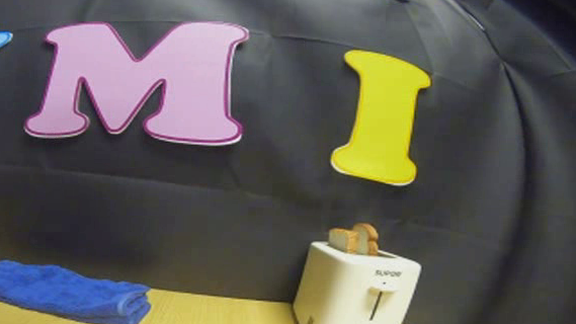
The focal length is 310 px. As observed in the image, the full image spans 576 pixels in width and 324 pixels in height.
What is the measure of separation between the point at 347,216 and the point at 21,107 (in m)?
0.624

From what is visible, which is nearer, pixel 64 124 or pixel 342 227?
pixel 64 124

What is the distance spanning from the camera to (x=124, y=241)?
437mm

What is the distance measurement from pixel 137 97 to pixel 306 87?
0.942 feet

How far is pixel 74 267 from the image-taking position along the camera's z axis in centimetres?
40.7

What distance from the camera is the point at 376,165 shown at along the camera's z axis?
1.881 ft

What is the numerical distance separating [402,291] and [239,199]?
30.5cm

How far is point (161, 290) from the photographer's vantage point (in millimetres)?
454

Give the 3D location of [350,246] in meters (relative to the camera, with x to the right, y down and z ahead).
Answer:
(0.100, 0.131, 0.439)

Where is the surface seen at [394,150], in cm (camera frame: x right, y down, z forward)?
(22.4, -4.4, 58.6)

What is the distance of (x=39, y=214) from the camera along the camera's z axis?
39.0 cm

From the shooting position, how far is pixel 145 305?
362 millimetres

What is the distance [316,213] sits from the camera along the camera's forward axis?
1.755 feet

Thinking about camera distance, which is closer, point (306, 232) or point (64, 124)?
point (64, 124)

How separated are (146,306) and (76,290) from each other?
11.7 cm

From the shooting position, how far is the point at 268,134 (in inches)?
20.10

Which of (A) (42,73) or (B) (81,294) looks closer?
(B) (81,294)

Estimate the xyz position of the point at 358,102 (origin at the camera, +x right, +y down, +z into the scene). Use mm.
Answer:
(150, -137, 565)

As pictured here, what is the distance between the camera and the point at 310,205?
0.531 metres

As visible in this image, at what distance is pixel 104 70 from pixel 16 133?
7.97 inches

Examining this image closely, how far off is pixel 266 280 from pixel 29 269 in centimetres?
42.2
